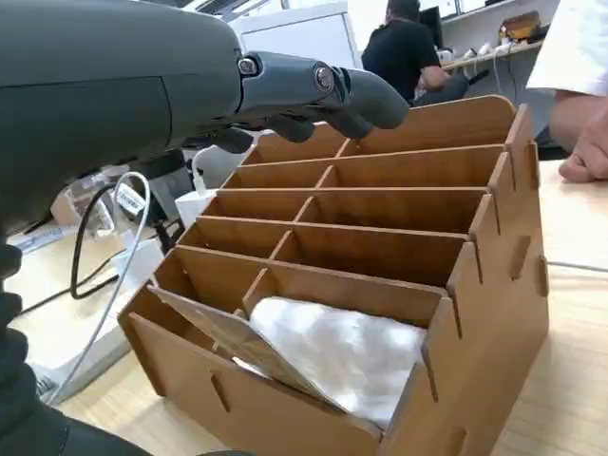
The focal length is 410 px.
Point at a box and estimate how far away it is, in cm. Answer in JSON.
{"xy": [396, 237], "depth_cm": 18.5}
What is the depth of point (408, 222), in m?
0.209
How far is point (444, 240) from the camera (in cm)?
17.0
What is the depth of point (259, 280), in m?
0.216
